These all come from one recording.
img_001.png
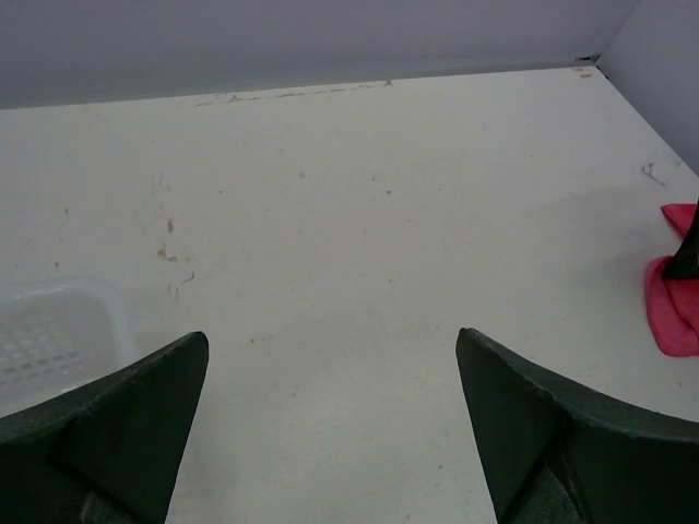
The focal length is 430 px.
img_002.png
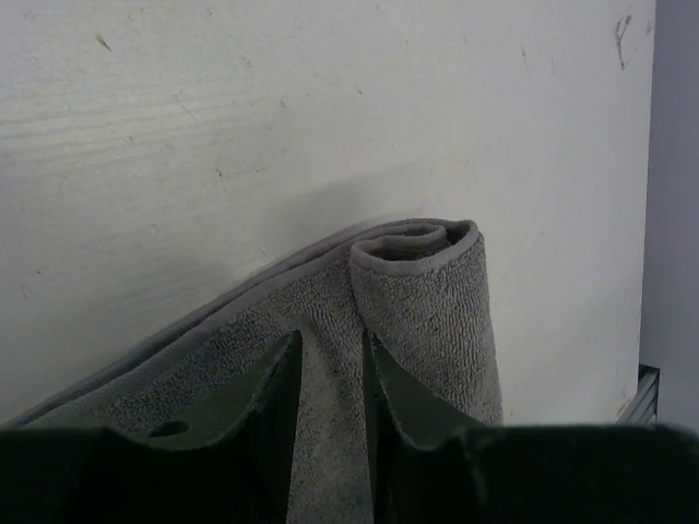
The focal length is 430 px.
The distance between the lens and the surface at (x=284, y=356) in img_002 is 115 millimetres.
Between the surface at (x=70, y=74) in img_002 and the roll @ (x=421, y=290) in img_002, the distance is 137 millimetres.
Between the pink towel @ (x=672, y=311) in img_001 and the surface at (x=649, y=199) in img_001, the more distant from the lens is the surface at (x=649, y=199) in img_001.
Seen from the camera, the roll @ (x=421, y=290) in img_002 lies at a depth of 166 millimetres.
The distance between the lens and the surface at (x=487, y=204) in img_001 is 552 millimetres.
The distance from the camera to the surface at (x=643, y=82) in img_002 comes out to 437 millimetres.
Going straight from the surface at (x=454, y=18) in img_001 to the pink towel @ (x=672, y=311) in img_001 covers 510 millimetres.
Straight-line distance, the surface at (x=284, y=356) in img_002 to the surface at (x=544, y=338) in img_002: 314 millimetres.
